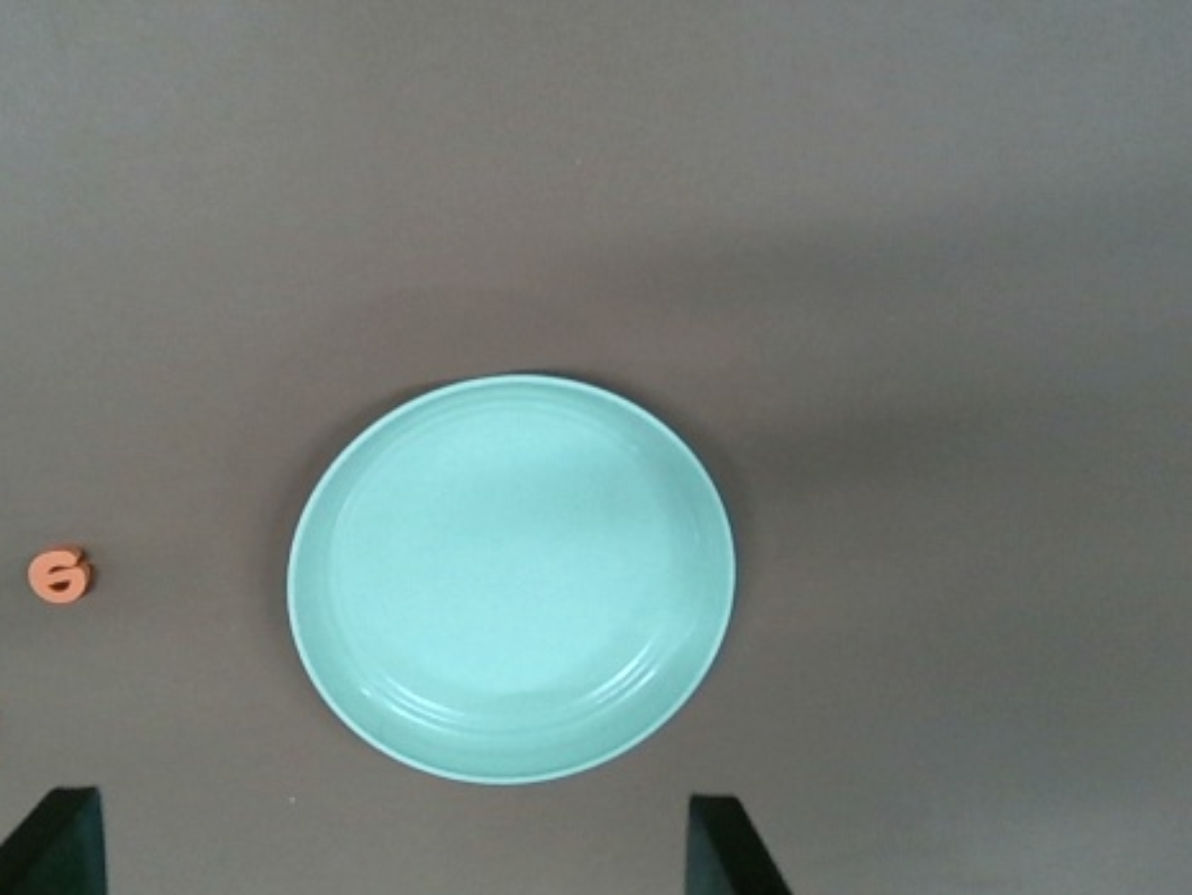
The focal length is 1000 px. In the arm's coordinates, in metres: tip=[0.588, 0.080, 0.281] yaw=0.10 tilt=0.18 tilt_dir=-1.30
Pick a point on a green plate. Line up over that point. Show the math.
Green plate: pixel (511, 580)
Where the gripper would land: (418, 415)
Offset right in the picture ≈ 0.041 m
Offset up in the picture ≈ -0.083 m
Picture right, in the arm's axes = (cos(yaw), sin(yaw)) = (cos(0.10), sin(0.10)) = (0.995, 0.100)
Picture up, in the arm's axes = (-sin(yaw), cos(yaw)) = (-0.100, 0.995)
Move = offset right · picture right + offset up · picture up = 0.041 · (0.995, 0.100) + (-0.083) · (-0.100, 0.995) = (0.049, -0.078) m
New position = tip + move = (0.588, 0.080) + (0.049, -0.078) = (0.637, 0.002) m
Distance to move = √(0.049² + (-0.078)²) = 0.092 m
Lined up before the move (within 0.02 m)? 0.092 ≥ 0.02, so no
